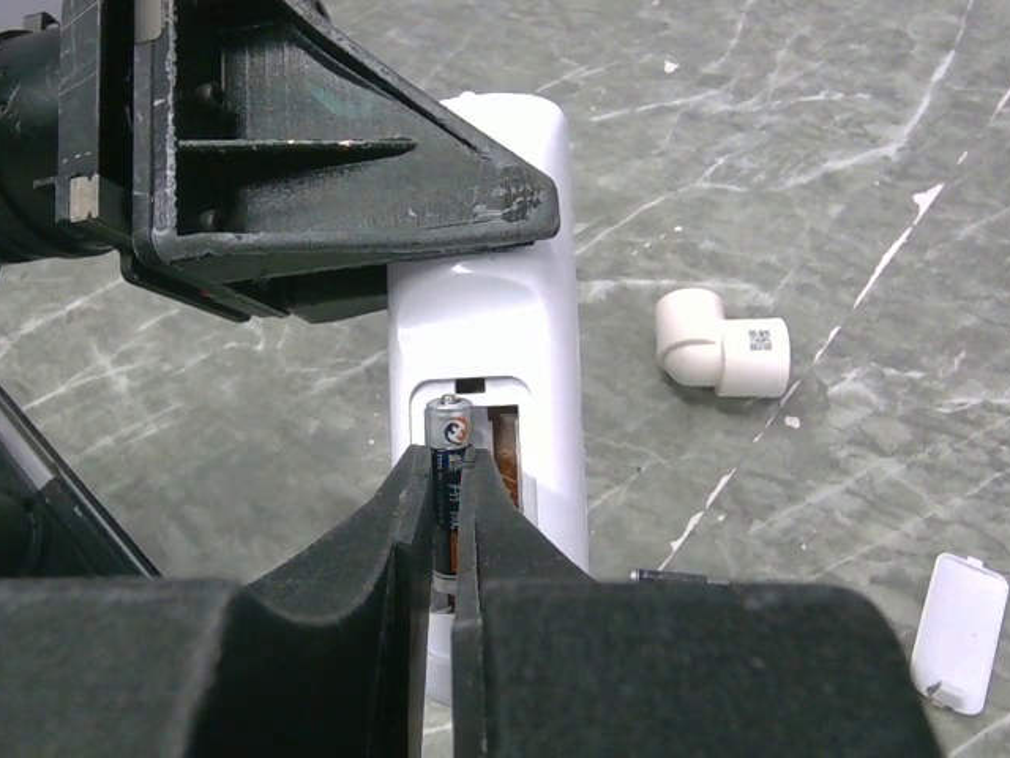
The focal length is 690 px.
Pick the nearer of the white remote control and the white bay cover. It's the white remote control.
What's the 3D distance the white pipe fitting at pixel (x=725, y=348) to the white bay cover at pixel (x=961, y=632) (cm)? Somewhere around 14.9 centimetres.
What's the distance from my viewpoint to the white pipe fitting (cm)? 31.4 centimetres.
Please tell me how long the white bay cover is. I need it in cm. around 6.3 centimetres
